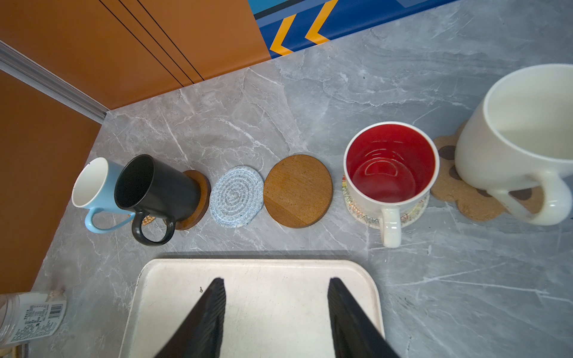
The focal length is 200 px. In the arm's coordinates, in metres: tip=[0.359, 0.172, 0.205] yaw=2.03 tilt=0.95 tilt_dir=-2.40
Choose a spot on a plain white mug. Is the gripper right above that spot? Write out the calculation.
Plain white mug: at (514, 148)
Where the gripper would land: (332, 277)
Error right in the image ≈ 0.156 m
Error up in the image ≈ 0.083 m
Image right, in the arm's axes = (cos(yaw), sin(yaw)) = (cos(2.03), sin(2.03)) = (-0.443, 0.896)
Image up, in the arm's axes = (-sin(yaw), cos(yaw)) = (-0.896, -0.443)
Move = error right × image right + error up × image up = 0.156 × (-0.443, 0.896) + 0.083 × (-0.896, -0.443) = (-0.143, 0.103) m
Target = tip + move = (0.359, 0.172) + (-0.143, 0.103) = (0.216, 0.275) m
Distance to move = √((-0.143)² + 0.103²) = 0.176 m
Lined up (within 0.02 m)? 0.176 ≥ 0.02, so no
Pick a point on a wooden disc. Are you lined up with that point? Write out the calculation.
Wooden disc: at (297, 194)
Where the gripper would land: (332, 277)
Error right in the image ≈ -0.039 m
Error up in the image ≈ 0.105 m
Image right, in the arm's axes = (cos(yaw), sin(yaw)) = (cos(2.03), sin(2.03)) = (-0.443, 0.896)
Image up, in the arm's axes = (-sin(yaw), cos(yaw)) = (-0.896, -0.443)
Move = error right × image right + error up × image up = -0.039 × (-0.443, 0.896) + 0.105 × (-0.896, -0.443) = (-0.077, -0.081) m
Target = tip + move = (0.359, 0.172) + (-0.077, -0.081) = (0.282, 0.091) m
Distance to move = √((-0.077)² + (-0.081)²) = 0.112 m
Lined up (within 0.02 m)? 0.112 ≥ 0.02, so no
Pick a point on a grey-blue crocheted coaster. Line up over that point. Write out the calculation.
Grey-blue crocheted coaster: at (235, 202)
Where the gripper would land: (332, 277)
Error right in the image ≈ -0.149 m
Error up in the image ≈ 0.108 m
Image right, in the arm's axes = (cos(yaw), sin(yaw)) = (cos(2.03), sin(2.03)) = (-0.443, 0.896)
Image up, in the arm's axes = (-sin(yaw), cos(yaw)) = (-0.896, -0.443)
Move = error right × image right + error up × image up = -0.149 × (-0.443, 0.896) + 0.108 × (-0.896, -0.443) = (-0.031, -0.181) m
Target = tip + move = (0.359, 0.172) + (-0.031, -0.181) = (0.328, -0.009) m
Distance to move = √((-0.031)² + (-0.181)²) = 0.184 m
Lined up before moving (within 0.02 m)? 0.184 ≥ 0.02, so no
